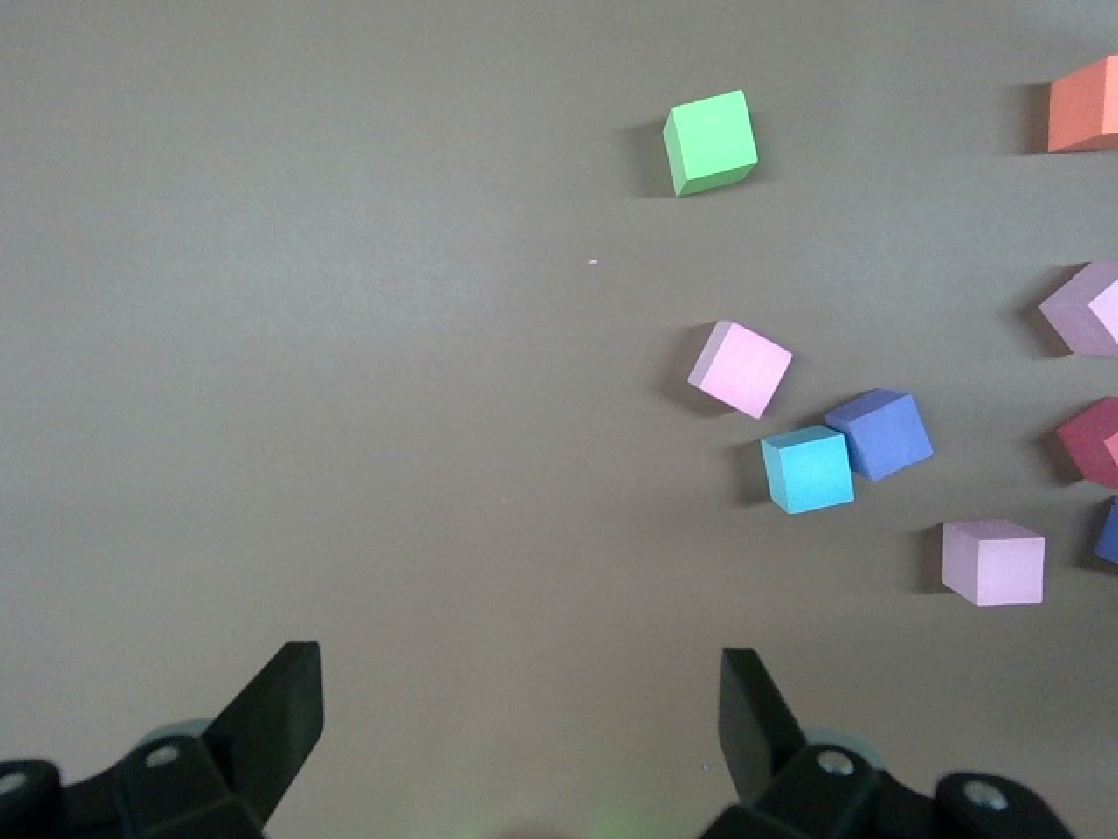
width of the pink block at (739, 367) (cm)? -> 6.9
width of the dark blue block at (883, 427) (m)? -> 0.066
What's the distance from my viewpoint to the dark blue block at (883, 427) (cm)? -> 59.0
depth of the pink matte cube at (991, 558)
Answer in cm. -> 60.5
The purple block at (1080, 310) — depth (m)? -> 0.583
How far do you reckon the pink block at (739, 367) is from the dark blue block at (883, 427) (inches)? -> 5.4
